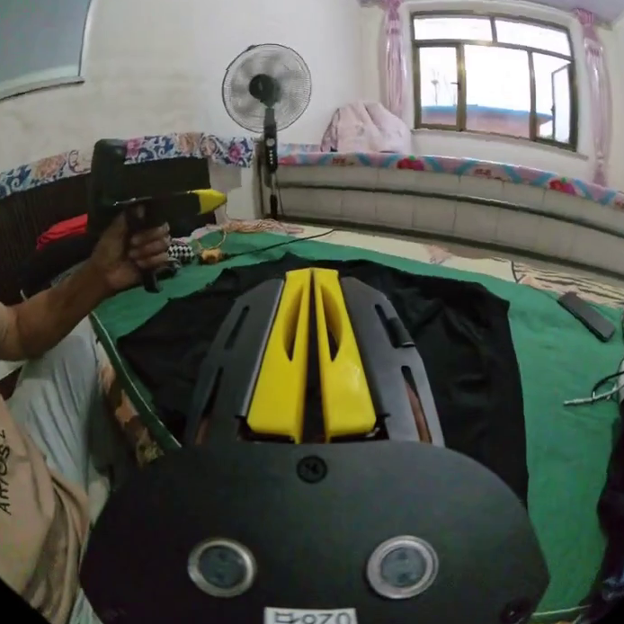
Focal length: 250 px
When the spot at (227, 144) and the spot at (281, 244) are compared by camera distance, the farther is the spot at (227, 144).
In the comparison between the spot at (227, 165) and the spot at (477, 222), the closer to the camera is the spot at (477, 222).
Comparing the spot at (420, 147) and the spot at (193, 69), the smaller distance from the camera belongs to the spot at (193, 69).
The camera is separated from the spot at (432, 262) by 0.87 metres.
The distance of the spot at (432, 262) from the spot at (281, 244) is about 0.63 metres.
